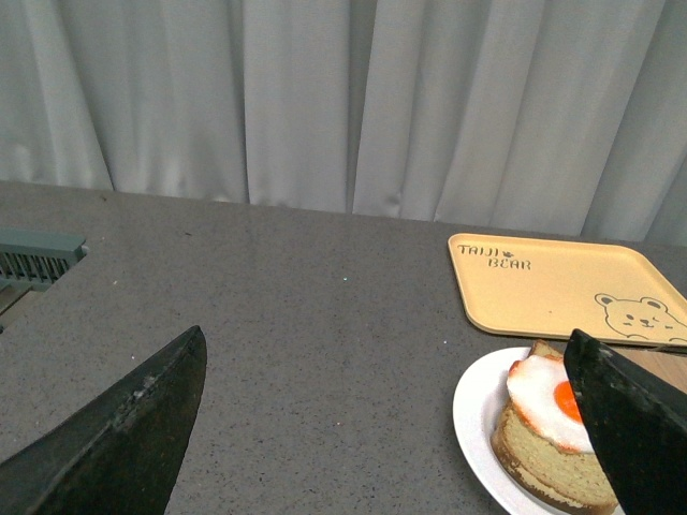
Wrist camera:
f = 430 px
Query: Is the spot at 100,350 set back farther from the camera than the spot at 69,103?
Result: Nope.
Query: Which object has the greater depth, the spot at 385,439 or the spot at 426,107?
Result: That's the spot at 426,107.
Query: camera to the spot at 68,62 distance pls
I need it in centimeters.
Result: About 65.5 cm.
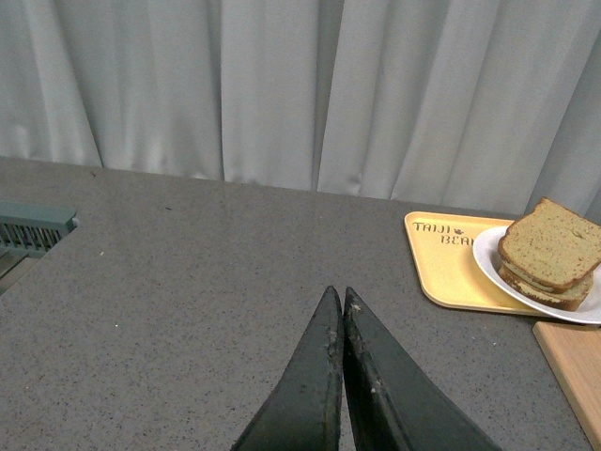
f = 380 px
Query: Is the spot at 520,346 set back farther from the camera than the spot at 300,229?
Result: Nope.
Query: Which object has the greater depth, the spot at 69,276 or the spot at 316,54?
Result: That's the spot at 316,54.
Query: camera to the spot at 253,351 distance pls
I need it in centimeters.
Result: About 41.0 cm.
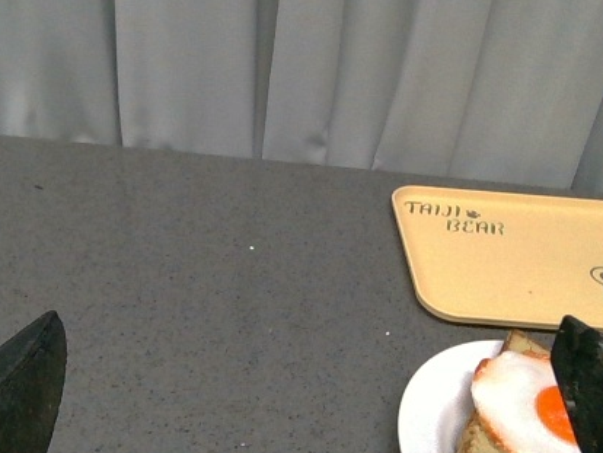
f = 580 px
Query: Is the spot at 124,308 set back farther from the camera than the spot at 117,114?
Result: Nope.
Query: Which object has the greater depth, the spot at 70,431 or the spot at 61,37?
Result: That's the spot at 61,37.
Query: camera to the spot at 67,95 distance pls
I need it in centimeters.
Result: About 71.8 cm.
